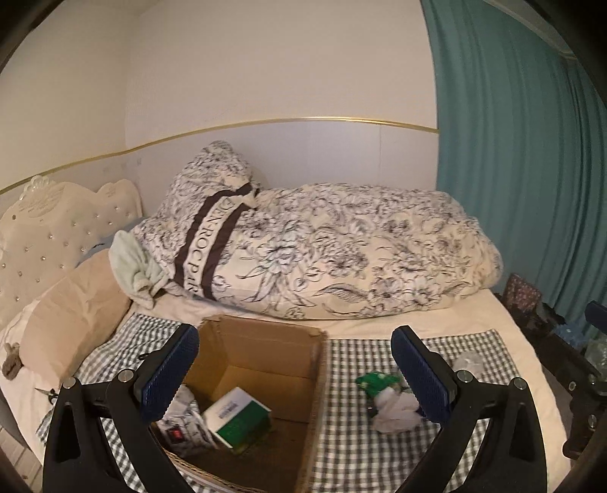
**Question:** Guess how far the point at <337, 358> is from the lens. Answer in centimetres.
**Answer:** That's 49.0 centimetres.

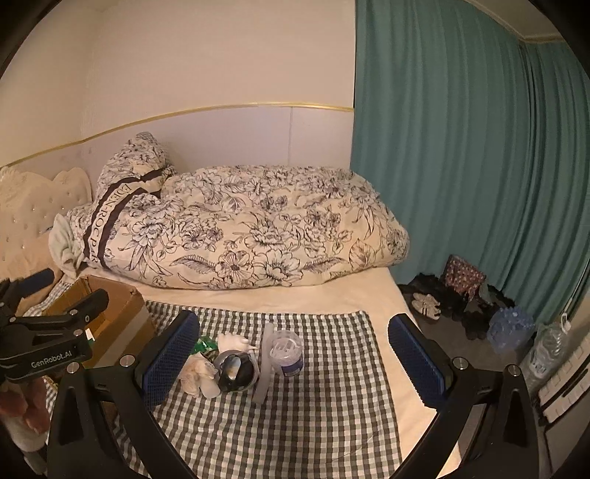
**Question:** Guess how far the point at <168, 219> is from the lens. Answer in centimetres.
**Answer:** That's 61.3 centimetres.

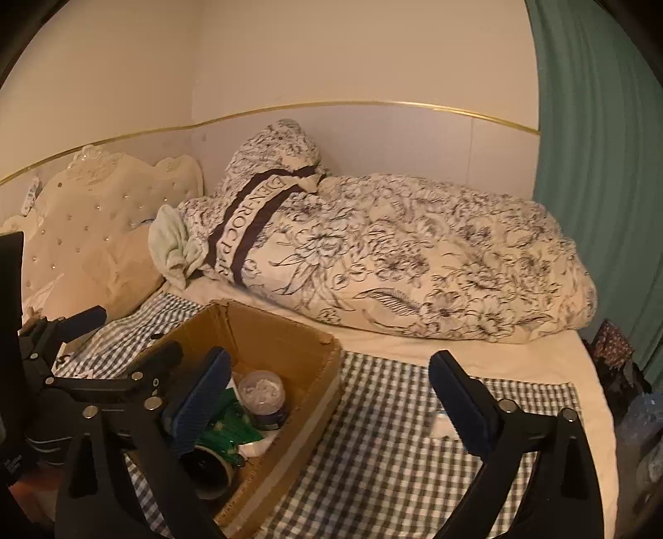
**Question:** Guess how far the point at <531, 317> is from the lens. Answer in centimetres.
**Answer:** That's 44.9 centimetres.

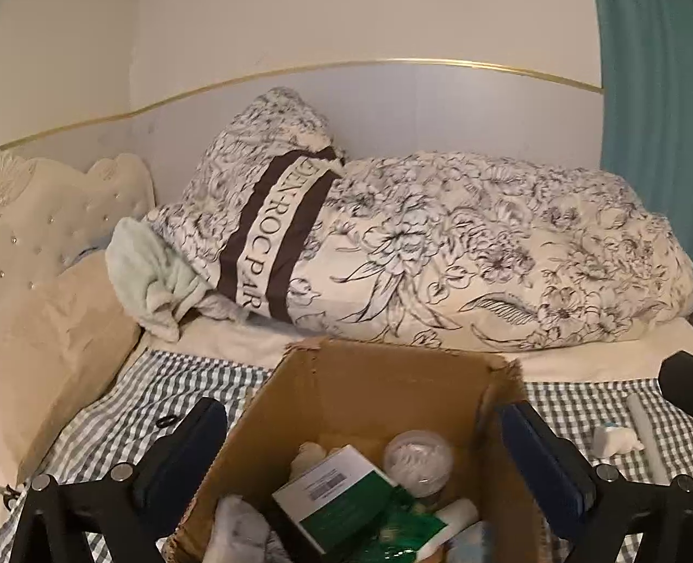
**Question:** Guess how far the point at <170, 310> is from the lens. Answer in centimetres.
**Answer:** That's 61.5 centimetres.

